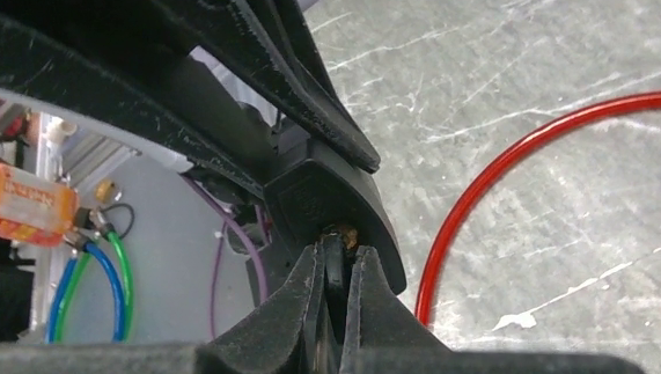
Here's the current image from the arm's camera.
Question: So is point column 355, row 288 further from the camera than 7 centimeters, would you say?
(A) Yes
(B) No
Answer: A

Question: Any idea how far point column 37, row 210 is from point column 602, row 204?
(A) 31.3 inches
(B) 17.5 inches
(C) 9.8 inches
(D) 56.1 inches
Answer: A

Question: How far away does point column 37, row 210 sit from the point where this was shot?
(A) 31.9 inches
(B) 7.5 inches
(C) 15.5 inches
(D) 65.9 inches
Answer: A

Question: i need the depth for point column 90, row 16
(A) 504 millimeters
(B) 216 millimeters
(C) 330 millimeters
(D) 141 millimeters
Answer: D

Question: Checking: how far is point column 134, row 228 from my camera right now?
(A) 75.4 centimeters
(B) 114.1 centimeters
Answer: A

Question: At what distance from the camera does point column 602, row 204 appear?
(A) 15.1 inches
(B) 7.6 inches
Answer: A

